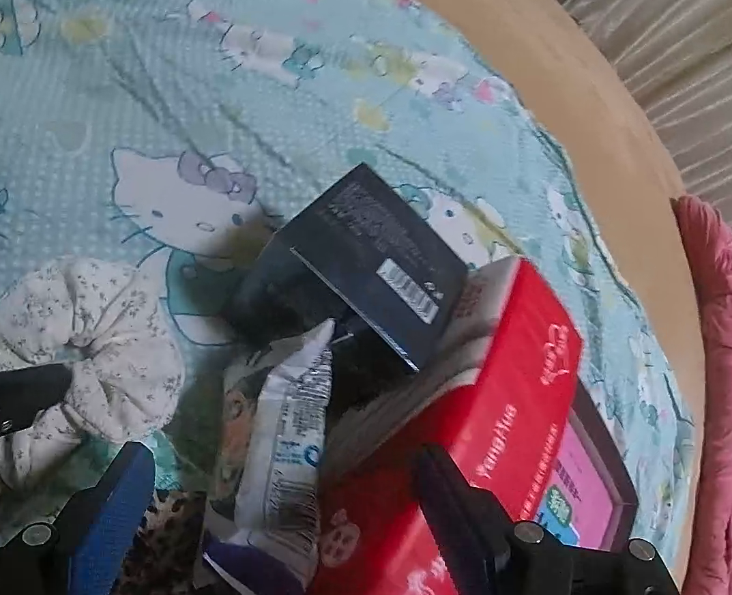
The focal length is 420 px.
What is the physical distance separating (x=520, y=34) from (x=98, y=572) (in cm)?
83.4

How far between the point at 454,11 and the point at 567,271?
1.230ft

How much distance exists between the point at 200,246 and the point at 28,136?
11.3 centimetres

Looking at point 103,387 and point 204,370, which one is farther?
point 204,370

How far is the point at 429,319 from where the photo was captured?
6.75 inches

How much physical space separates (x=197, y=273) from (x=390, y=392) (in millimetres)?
105

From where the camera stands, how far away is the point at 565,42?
846 mm

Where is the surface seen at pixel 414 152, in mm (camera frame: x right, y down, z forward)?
(40, -112, 313)

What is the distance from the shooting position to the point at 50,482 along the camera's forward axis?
111mm

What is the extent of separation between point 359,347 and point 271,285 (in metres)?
0.042

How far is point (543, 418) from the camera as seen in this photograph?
0.162m

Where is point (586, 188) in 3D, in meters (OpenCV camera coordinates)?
(0.297, -0.147, 0.493)

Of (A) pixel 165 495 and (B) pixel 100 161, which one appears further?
(B) pixel 100 161

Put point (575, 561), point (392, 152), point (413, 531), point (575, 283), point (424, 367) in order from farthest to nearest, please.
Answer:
point (575, 283) → point (392, 152) → point (424, 367) → point (413, 531) → point (575, 561)

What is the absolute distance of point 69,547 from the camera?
56mm

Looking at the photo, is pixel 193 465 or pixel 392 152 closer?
pixel 193 465

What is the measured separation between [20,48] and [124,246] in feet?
0.540

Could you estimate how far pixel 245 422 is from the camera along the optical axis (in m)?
0.134

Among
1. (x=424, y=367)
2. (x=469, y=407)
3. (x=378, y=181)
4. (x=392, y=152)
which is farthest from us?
(x=392, y=152)

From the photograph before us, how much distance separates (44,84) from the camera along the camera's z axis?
0.163 m

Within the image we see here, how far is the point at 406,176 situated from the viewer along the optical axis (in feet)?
0.981

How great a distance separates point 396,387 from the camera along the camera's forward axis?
0.171 m

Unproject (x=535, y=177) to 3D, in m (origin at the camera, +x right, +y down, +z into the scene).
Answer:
(0.184, -0.128, 0.412)
